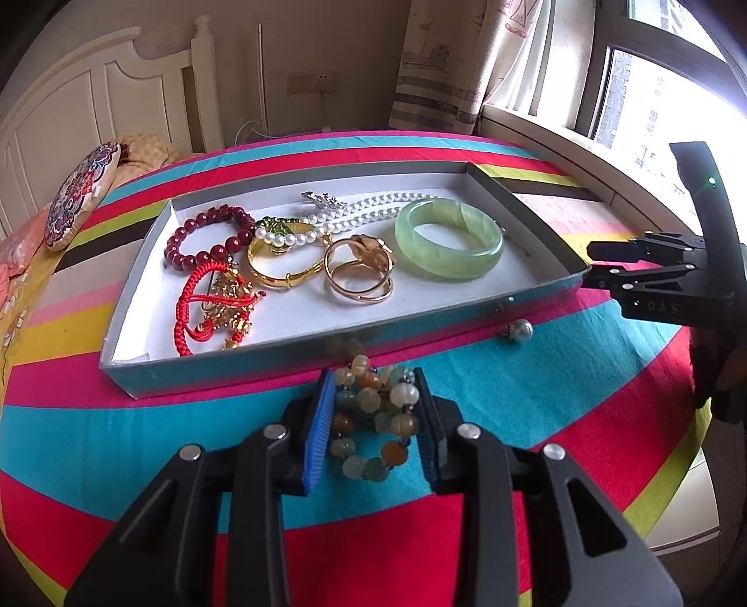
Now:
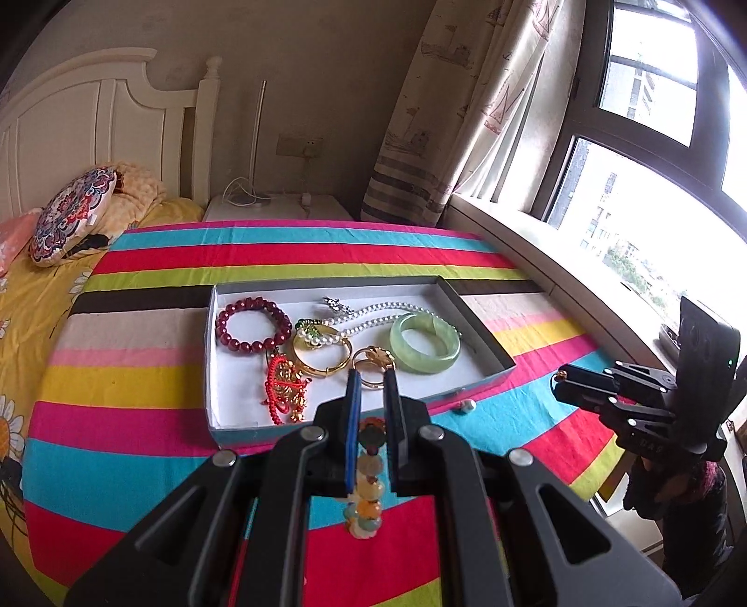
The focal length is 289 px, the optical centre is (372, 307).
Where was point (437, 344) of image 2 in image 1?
[470, 241]
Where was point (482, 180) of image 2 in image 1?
[516, 90]
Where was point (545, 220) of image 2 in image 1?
[592, 137]
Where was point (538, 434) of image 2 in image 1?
[624, 383]
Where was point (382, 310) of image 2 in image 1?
[389, 203]
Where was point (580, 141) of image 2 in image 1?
[616, 52]
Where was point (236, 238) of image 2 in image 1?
[224, 162]
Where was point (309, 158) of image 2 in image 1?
[324, 92]
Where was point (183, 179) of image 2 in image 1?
[193, 136]
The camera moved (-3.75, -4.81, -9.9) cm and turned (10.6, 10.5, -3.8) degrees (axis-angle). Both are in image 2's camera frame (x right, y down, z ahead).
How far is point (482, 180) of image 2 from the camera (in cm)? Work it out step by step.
Same point in image 1: (516, 90)
Lens distortion: too large to triangulate
Depth ≈ 79.3 cm
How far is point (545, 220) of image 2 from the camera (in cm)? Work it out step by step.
Same point in image 1: (592, 137)
Lens distortion: too large to triangulate
Depth ≈ 92.0 cm
